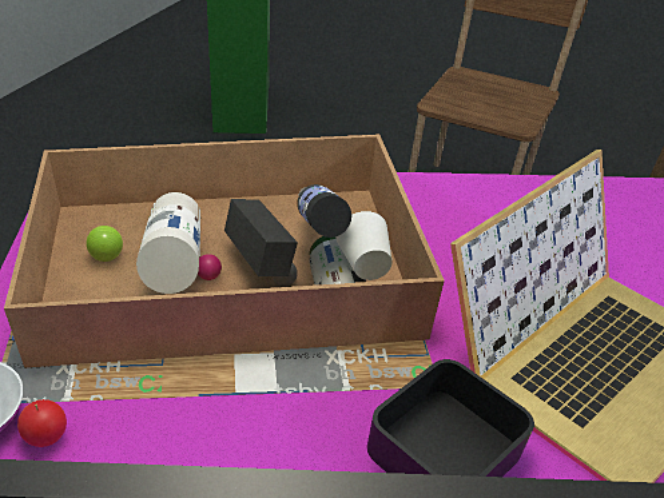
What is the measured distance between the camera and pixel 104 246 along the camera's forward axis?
1085 millimetres

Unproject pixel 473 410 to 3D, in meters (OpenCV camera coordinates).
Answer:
(0.191, 0.220, 0.939)

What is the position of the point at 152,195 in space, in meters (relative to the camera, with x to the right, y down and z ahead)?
(-0.334, -0.101, 1.253)

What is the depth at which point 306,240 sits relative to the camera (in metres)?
1.204

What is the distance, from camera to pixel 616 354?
3.395 ft

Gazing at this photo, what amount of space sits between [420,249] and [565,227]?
21.6cm

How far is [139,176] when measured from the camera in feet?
4.011

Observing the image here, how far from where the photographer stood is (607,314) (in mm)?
1100

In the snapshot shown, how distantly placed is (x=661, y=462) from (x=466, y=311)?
302 mm

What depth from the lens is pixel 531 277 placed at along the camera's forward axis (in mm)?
1017

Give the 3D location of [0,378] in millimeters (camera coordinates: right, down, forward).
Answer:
(-456, 178, 888)

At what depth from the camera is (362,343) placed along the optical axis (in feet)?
3.363

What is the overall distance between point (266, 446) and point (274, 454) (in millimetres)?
16

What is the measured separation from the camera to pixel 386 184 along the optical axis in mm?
1211

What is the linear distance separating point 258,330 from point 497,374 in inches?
13.55

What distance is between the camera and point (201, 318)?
0.934 meters
